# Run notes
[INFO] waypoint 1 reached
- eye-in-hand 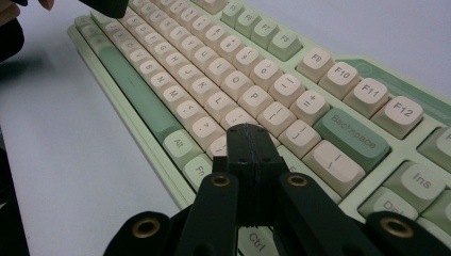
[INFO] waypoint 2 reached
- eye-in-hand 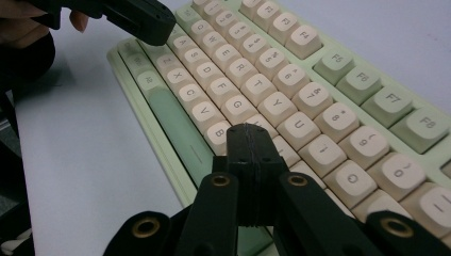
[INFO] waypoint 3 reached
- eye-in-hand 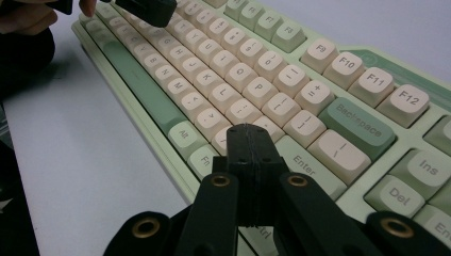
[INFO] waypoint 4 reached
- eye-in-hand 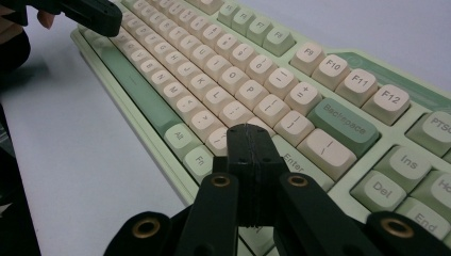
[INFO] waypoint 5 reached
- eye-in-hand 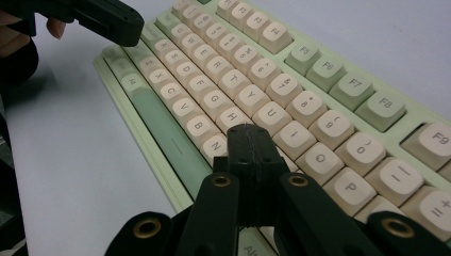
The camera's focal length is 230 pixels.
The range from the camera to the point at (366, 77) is 144 mm.
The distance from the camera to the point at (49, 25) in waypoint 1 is 297 mm.
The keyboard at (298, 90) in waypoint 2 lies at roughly 137 mm from the camera.
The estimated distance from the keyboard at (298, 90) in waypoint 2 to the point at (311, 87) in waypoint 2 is 8 mm.
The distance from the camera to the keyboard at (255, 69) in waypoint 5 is 153 mm.
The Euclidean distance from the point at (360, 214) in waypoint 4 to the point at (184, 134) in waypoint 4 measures 107 mm.
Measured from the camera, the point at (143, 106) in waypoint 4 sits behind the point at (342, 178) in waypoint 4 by 43 mm.
